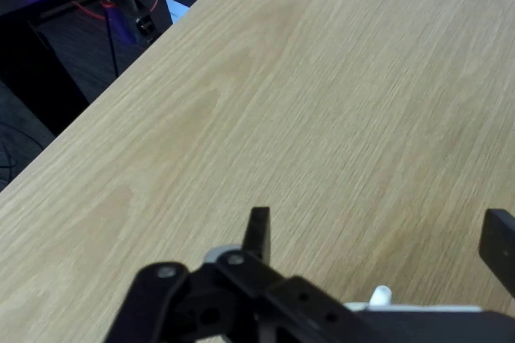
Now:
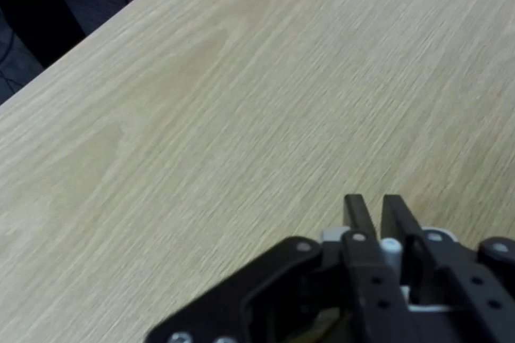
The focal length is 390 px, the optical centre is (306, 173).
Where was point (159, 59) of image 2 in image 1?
[159, 121]
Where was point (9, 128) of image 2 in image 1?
[28, 197]
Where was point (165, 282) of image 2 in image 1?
hidden
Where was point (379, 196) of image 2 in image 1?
[362, 233]
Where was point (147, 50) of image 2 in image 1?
[147, 113]
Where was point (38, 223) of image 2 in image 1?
[64, 282]
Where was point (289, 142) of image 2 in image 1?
[281, 191]
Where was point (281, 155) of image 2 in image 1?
[275, 203]
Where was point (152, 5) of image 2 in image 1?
[148, 70]
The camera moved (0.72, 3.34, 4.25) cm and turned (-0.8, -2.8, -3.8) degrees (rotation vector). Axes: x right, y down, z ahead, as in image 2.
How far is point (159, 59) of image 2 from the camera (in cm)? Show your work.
In image 1: (159, 121)
Lens distortion: small
Without the rotation = (159, 121) rotated by (0.8, 2.8, 3.8) degrees = (184, 107)
Disparity in y = 107 − 59 = 48 px
Pixels from centre = 107 − 173 = -66 px
Depth = (focal length × move down − pixels from centre × move ahead) / disparity = (390 × 3.34 − (-66) × 4.25) / 48 = (1302.6 − (-280.5)) / 48 = 1583.1 / 48 = 33.0 cm
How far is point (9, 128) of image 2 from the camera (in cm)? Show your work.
In image 1: (28, 197)
Lens distortion: small
Without the rotation = (28, 197) rotated by (0.8, 2.8, 3.8) degrees = (55, 174)
Disparity in x = 55 − 9 = 46 px
Pixels from centre = 55 − 306 = -251 px
Depth = (focal length × move right − pixels from centre × move ahead) / disparity = (390 × 0.72 − (-251) × 4.25) / 46 = (280.8 − (-1066.75)) / 46 = 1347.55 / 46 = 29.3 cm
